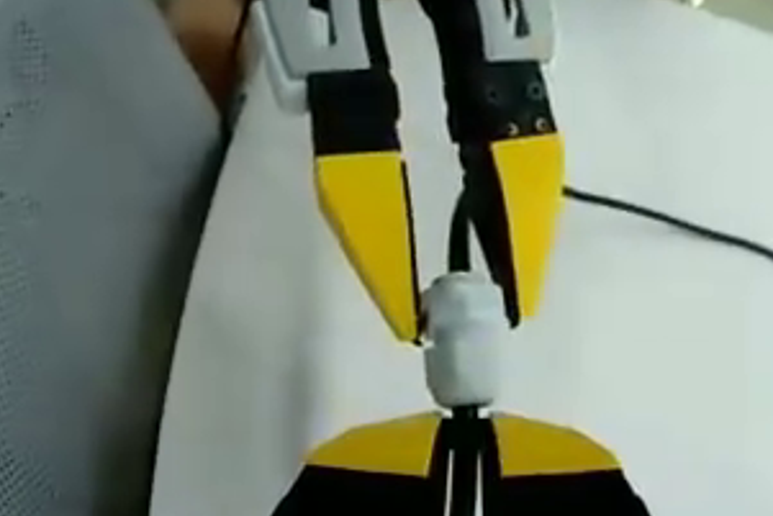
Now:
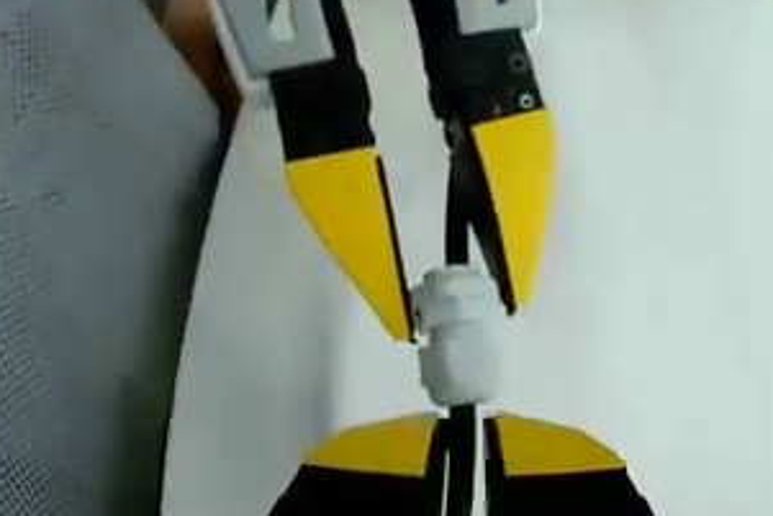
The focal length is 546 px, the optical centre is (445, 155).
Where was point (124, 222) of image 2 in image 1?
[126, 218]
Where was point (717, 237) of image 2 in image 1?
[693, 255]
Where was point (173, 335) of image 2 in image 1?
[167, 333]
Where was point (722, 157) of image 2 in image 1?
[697, 181]
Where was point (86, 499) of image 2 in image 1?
[77, 490]
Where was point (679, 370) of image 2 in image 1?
[657, 377]
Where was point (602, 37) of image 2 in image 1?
[584, 66]
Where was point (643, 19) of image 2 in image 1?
[623, 51]
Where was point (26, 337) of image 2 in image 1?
[28, 323]
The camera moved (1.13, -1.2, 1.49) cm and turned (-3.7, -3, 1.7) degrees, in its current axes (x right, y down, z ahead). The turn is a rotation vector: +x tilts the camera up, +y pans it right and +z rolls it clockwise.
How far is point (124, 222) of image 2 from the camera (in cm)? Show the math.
Match in image 1: (126, 218)
Lens distortion: too large to triangulate
Estimated depth ≈ 23.1 cm
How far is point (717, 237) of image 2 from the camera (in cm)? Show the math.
Match in image 1: (693, 255)
Lens distortion: too large to triangulate
Estimated depth ≈ 31.1 cm
